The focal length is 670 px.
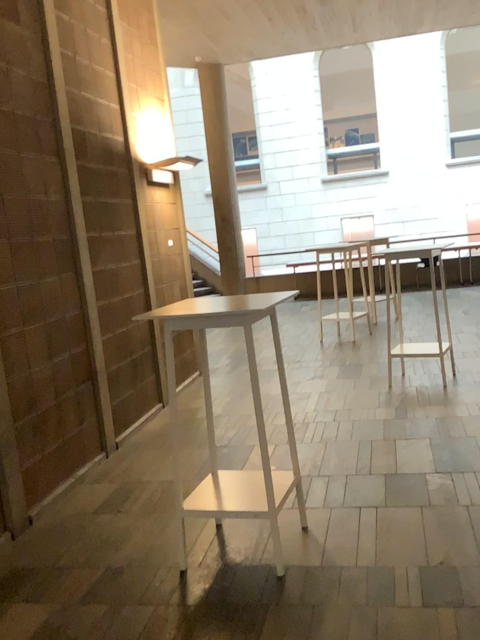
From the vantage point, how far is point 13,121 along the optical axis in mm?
3976

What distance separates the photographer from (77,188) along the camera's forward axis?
472 cm

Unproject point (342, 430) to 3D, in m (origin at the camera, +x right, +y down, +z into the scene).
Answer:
(0.72, 0.79, 4.75)

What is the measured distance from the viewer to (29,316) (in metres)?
3.96

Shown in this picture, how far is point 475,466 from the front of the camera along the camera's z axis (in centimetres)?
386

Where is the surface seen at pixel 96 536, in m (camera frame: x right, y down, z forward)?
(-0.74, 1.12, 3.52)

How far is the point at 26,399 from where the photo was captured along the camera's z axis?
3.85m

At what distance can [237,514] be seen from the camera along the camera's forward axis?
119 inches

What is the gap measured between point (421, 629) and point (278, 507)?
2.56 ft

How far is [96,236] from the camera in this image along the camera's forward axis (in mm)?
5005

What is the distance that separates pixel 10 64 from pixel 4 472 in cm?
235

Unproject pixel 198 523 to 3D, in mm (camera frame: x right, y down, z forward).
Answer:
(-194, 956, 3173)

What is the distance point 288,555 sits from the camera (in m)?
3.07

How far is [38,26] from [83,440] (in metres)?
2.74

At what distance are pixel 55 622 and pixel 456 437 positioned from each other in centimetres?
273

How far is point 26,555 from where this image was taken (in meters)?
3.37

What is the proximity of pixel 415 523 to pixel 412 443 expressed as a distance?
3.75 ft
